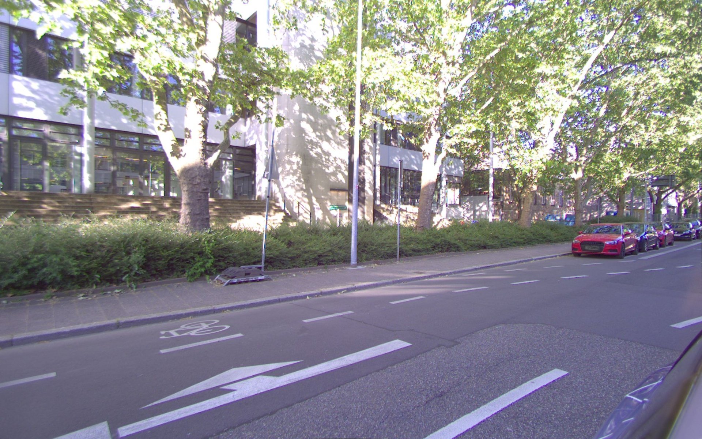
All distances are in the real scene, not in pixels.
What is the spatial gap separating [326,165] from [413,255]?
9.11 metres

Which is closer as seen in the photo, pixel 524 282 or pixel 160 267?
pixel 160 267

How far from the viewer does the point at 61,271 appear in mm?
6447

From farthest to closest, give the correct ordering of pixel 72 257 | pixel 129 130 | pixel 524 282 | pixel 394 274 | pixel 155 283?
pixel 129 130 > pixel 394 274 > pixel 524 282 > pixel 155 283 > pixel 72 257

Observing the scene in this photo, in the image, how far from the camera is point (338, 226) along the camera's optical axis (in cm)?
1272

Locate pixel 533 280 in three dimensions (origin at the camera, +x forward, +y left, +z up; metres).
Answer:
(8.87, -4.57, -1.53)

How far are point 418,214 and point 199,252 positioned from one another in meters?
8.67

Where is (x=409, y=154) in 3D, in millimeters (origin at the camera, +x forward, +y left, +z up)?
(31918, -5573, 5156)

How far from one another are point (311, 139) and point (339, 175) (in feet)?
8.27

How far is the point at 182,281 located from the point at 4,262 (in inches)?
111

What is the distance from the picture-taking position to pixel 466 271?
10.8 metres

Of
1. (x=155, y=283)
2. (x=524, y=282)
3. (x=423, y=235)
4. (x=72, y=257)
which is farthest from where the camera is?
(x=423, y=235)

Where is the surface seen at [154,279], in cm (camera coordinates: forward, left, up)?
(742, 393, -126)

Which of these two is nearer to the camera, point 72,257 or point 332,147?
point 72,257

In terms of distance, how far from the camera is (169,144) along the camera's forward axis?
28.2ft

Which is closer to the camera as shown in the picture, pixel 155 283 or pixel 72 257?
pixel 72 257

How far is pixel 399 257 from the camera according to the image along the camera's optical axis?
11975mm

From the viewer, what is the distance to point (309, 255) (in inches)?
389

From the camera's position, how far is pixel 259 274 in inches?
322

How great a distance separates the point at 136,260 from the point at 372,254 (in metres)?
6.61

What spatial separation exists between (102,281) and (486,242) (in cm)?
1373

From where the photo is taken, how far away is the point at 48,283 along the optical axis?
21.2ft

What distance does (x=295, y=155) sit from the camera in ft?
62.6
